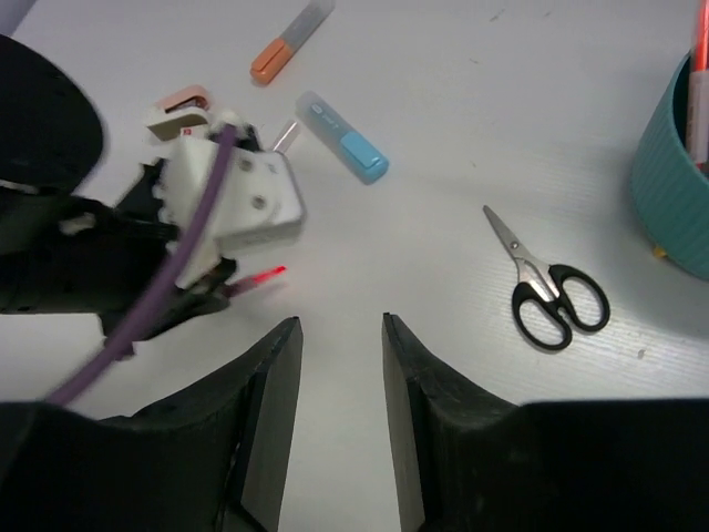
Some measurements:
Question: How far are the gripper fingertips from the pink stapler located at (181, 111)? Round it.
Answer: About 36 cm

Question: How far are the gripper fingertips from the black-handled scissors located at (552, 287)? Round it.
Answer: About 20 cm

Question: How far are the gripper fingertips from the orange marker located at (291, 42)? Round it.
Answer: About 38 cm

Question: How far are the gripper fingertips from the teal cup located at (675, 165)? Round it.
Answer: About 20 cm

